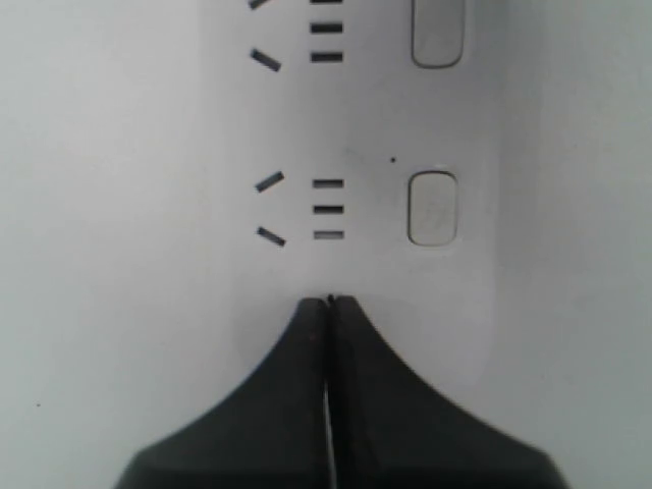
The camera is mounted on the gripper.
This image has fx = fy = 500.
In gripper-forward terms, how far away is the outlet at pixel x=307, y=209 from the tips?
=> About 18 mm.
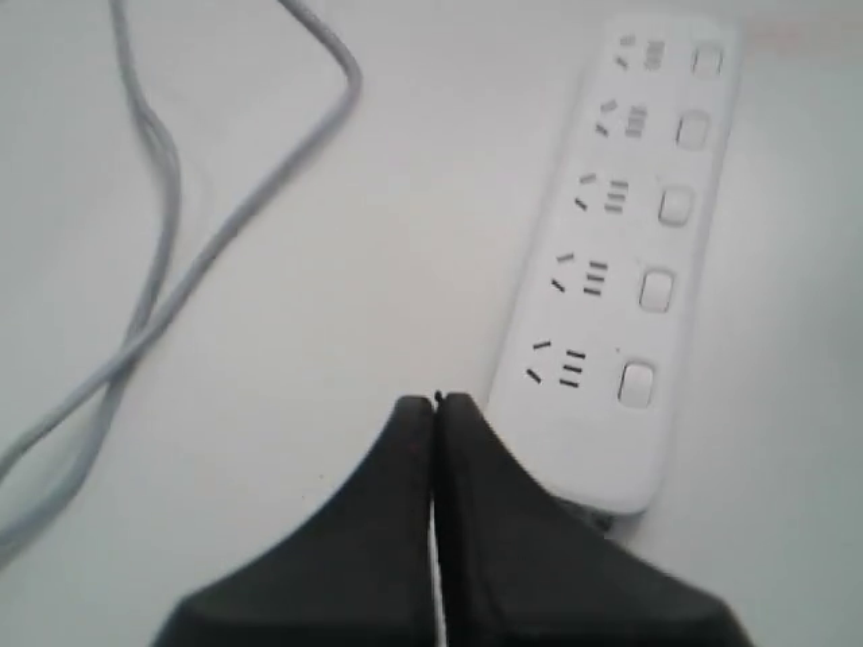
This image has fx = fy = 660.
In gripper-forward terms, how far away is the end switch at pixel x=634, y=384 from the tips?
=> About 136 mm.
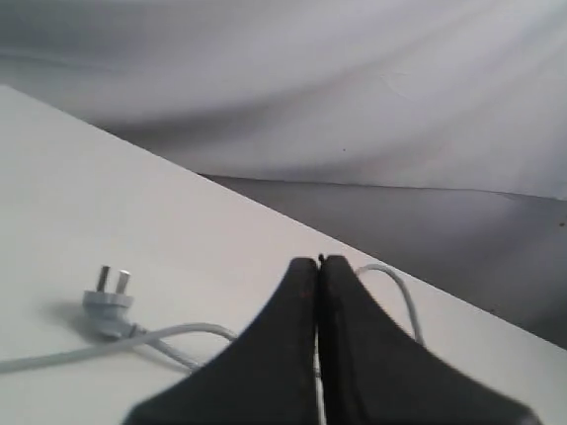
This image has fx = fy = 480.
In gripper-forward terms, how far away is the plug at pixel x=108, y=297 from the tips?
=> About 212 mm.
